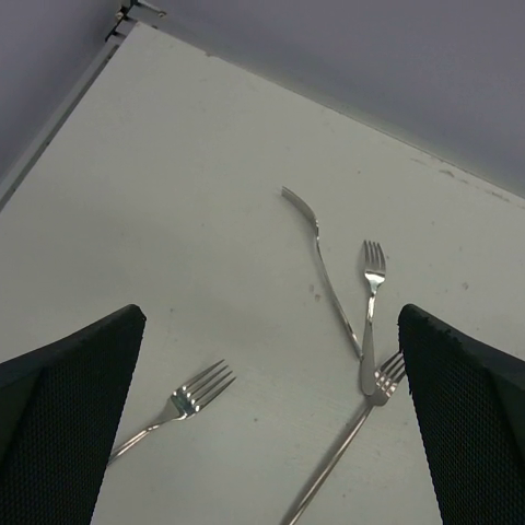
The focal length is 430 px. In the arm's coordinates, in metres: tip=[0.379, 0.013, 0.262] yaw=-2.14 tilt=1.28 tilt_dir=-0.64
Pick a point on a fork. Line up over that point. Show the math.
Fork: at (200, 391)
Going straight down, the gripper lands at: (206, 410)
Offset right in the picture ≈ -0.007 m
Offset up in the picture ≈ 0.016 m
Picture right, in the arm's axes = (cos(yaw), sin(yaw)) = (cos(-2.14), sin(-2.14)) = (-0.539, -0.842)
Picture up, in the arm's axes = (-sin(yaw), cos(yaw)) = (0.842, -0.539)
Move = offset right × picture right + offset up × picture up = -0.007 × (-0.539, -0.842) + 0.016 × (0.842, -0.539) = (0.017, -0.003) m
Target = tip + move = (0.379, 0.013) + (0.017, -0.003) = (0.396, 0.010) m
Distance to move = √(0.017² + (-0.003)²) = 0.017 m
Lined up before moving (within 0.02 m)? 0.017 < 0.02, so yes
